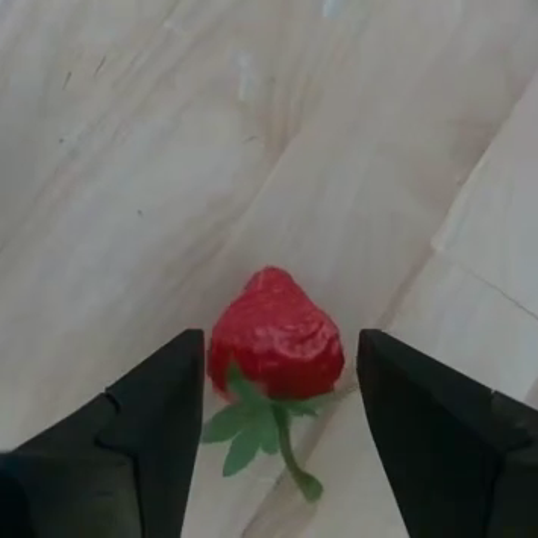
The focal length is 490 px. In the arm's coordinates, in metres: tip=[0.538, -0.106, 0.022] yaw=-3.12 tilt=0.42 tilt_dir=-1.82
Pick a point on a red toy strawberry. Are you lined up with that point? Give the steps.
Red toy strawberry: pixel (275, 334)
Spot straight below the gripper: (286, 354)
Gap right in the picture ≈ -0.004 m
Gap up in the picture ≈ 0.005 m
Picture right, in the arm's axes = (cos(yaw), sin(yaw)) = (cos(-3.12), sin(-3.12)) = (-1.000, -0.022)
Picture up, in the arm's axes = (-sin(yaw), cos(yaw)) = (0.022, -1.000)
Move = gap right * picture right + gap up * picture up = -0.004 * (-1.000, -0.022) + 0.005 * (0.022, -1.000) = (0.004, -0.005) m
Target = tip + move = (0.538, -0.106) + (0.004, -0.005) = (0.542, -0.111) m
Length of the move = sqrt(0.004^2 + (-0.005)^2) = 0.006 m
Lined up (within 0.02 m)? 0.006 < 0.02, so yes
